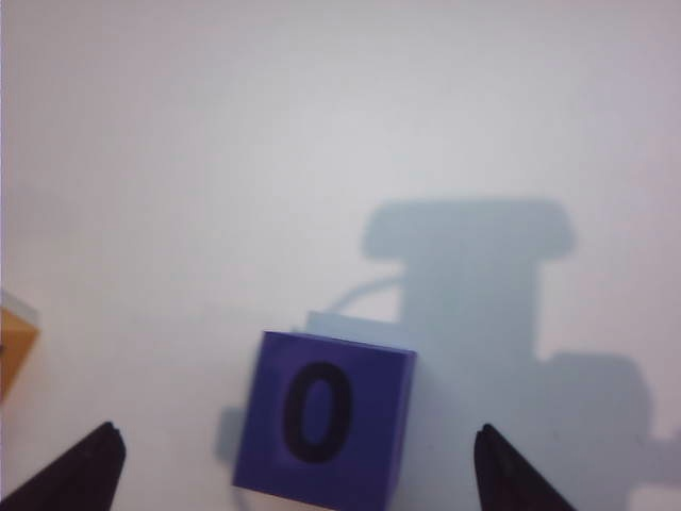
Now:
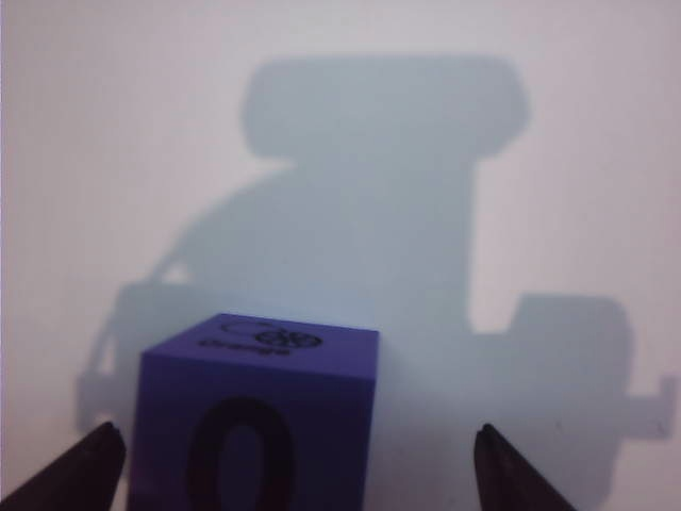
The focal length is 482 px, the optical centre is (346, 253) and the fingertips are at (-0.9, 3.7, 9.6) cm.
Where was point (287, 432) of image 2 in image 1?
[351, 386]
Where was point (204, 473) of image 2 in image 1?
[298, 410]
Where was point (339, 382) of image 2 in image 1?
[387, 356]
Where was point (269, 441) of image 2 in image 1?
[340, 391]
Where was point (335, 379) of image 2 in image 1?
[384, 354]
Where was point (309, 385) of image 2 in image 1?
[367, 356]
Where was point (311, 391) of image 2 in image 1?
[368, 360]
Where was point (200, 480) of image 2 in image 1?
[294, 415]
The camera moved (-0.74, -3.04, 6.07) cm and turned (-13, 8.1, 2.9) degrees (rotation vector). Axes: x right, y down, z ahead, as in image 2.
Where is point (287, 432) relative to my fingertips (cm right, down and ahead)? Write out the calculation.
Match in image 1: (351, 386)
Lens distortion: small
With the camera's turn undone = (351, 386) rotated by (13, -8.1, -2.9) degrees = (287, 275)
Disparity in y = 275 - 432 = -157 px
Pixels from centre = 275 - 253 = 22 px
Depth = (focal length · move down - pixels from centre · move ahead) / disparity = (482 · (-3.04) - 22 · 6.07) / (-157) = (-1465.28 - 133.54) / (-157) = -1598.82 / (-157) = 10.2 cm
Right of the camera = (x - centre x) · depth / focal length = (287 - 346) · 10.2 / 482 = -1.2 cm
Down from the camera = (y - centre y) · depth / focal length = (432 - 253) · 10.2 / 482 = 3.8 cm
From the fingertips = (right, down, depth) - fingertips = (-1.2, 3.8, 10.2) - (-0.9, 3.7, 9.6) = (-0.3, 0.1, 0.6) cm
Between the fingers? maybe
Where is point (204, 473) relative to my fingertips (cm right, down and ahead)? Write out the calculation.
Match in image 1: (298, 410)
Lens distortion: small
With the camera's turn undone = (298, 410) rotated by (13, -8.1, -2.9) degrees = (237, 301)
Disparity in y = 301 - 473 = -172 px
Pixels from centre = 301 - 253 = 48 px
Depth = (focal length · move down - pixels from centre · move ahead) / disparity = (482 · (-3.04) - 48 · 6.07) / (-172) = (-1465.28 - 291.36) / (-172) = -1756.64 / (-172) = 10.2 cm
Right of the camera = (x - centre x) · depth / focal length = (204 - 346) · 10.2 / 482 = -3.0 cm
Down from the camera = (y - centre y) · depth / focal length = (473 - 253) · 10.2 / 482 = 4.7 cm
From the fingertips = (right, down, depth) - fingertips = (-3.0, 4.7, 10.2) - (-0.9, 3.7, 9.6) = (-2.1, 1.0, 0.6) cm
Between the fingers? maybe
